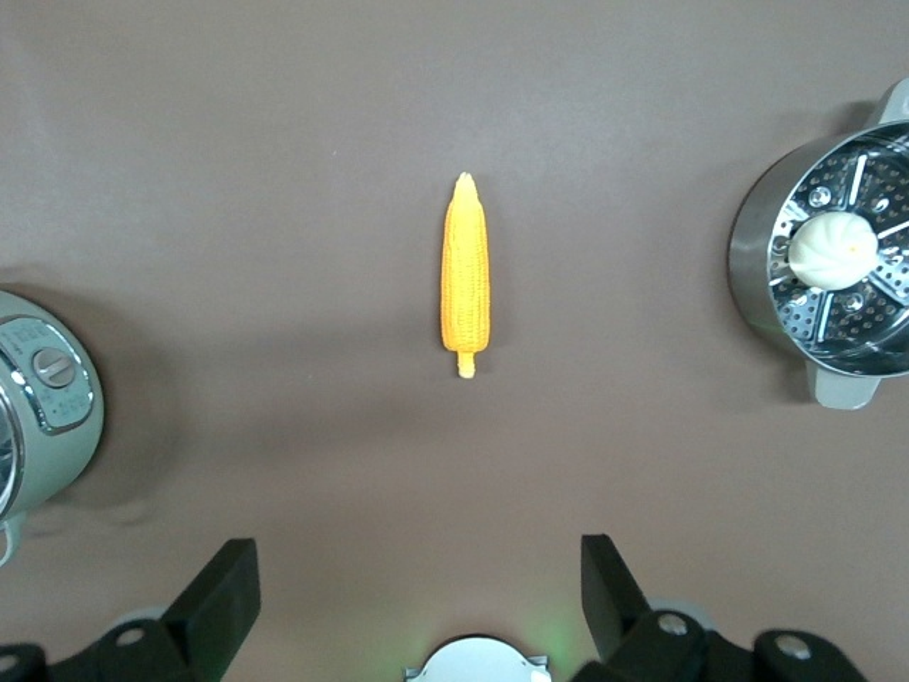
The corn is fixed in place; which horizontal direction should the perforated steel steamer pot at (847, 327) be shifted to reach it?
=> left
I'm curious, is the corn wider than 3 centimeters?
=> yes
